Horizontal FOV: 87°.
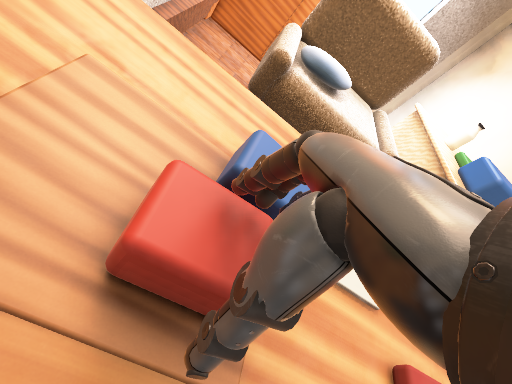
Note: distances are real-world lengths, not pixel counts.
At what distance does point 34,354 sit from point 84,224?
8.5cm

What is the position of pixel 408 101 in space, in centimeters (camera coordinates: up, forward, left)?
(114.3, 342.4, -192.6)

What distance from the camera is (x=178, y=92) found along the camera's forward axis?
0.36 meters

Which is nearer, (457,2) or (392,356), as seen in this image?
(392,356)

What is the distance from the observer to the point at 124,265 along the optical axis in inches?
7.04

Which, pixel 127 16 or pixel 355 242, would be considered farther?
pixel 127 16

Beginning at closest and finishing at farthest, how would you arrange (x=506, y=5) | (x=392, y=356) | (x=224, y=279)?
(x=224, y=279)
(x=392, y=356)
(x=506, y=5)

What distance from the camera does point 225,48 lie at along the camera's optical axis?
2.31 m

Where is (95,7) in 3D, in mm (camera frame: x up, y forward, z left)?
(232, 341, 202)

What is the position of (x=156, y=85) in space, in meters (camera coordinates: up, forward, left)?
(0.133, 0.338, 0.124)

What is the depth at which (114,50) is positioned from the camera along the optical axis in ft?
1.06

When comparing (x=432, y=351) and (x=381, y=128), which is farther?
(x=381, y=128)

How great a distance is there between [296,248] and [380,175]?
0.03 m

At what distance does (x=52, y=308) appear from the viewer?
0.17 meters

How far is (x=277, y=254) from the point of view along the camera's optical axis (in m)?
0.09

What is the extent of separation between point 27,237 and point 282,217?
0.610 feet

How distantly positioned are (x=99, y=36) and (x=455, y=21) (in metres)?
3.35

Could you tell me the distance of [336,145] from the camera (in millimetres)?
106

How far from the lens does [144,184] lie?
256 mm

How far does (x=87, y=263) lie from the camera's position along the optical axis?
0.20m

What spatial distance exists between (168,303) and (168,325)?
16 mm

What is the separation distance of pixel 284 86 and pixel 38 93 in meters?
1.35

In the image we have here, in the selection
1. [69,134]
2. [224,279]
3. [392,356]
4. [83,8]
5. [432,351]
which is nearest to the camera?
[432,351]
